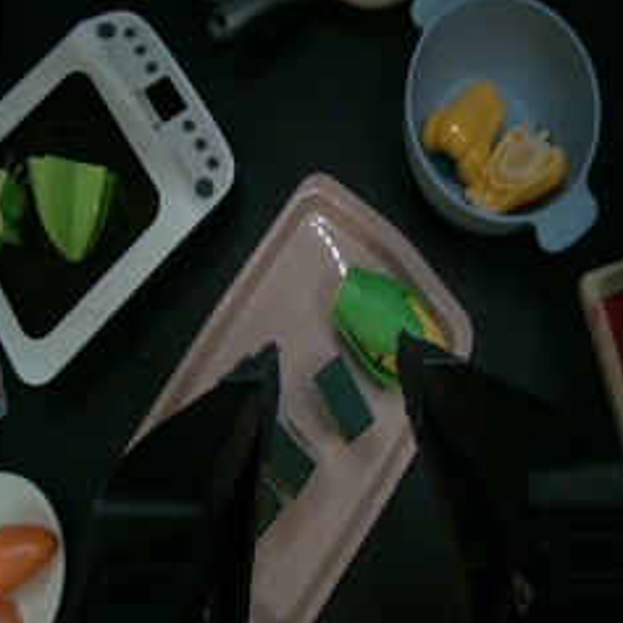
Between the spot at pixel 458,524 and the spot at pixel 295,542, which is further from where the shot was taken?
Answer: the spot at pixel 295,542
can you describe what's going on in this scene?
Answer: a dark gripper is reaching over a pink tray that holds a toy-like ear of corn and some dark green blocks. around it are a white appliance with buttons and green pieces on it, a blue-grey bowl with yellow pepper-like pieces, and a white plate with orange items. it's all on a dark surface.
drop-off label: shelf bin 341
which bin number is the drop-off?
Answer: bin 341
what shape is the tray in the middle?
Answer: it's a long rectangle with rounded corners.
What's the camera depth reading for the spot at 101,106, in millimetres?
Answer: ~295 mm
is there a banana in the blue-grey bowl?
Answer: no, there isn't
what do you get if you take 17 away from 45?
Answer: 45 minus 17 is 28.
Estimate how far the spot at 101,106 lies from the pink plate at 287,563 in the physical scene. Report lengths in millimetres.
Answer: ~271 mm
